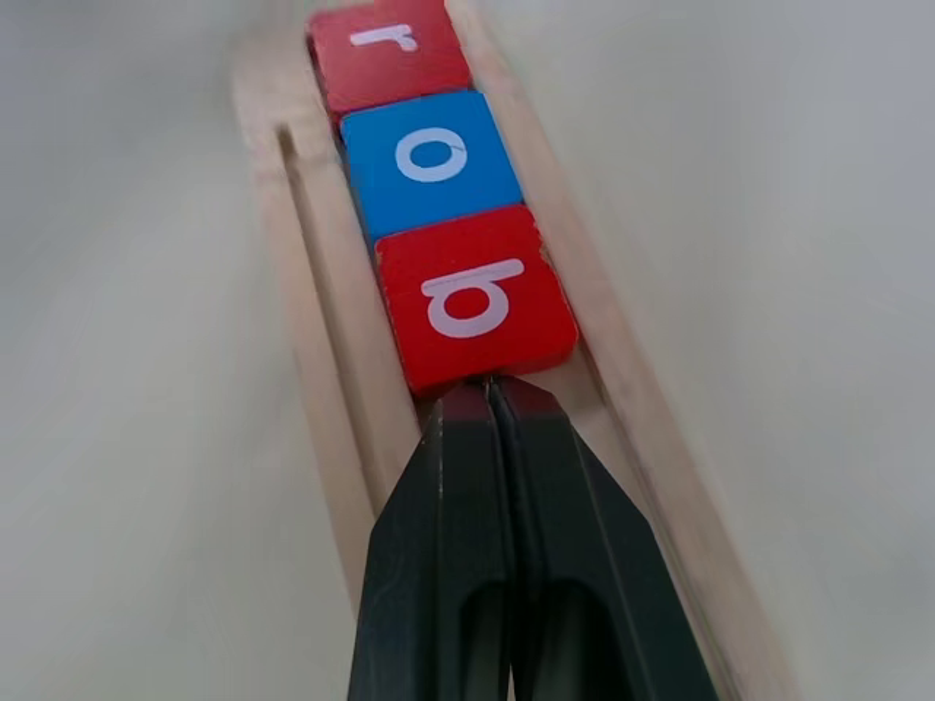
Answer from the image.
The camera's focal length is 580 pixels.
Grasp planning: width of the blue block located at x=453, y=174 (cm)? 3.1
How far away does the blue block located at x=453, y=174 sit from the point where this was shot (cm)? 11.4
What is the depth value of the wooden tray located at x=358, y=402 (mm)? 103
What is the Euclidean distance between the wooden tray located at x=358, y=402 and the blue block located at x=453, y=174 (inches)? 1.9
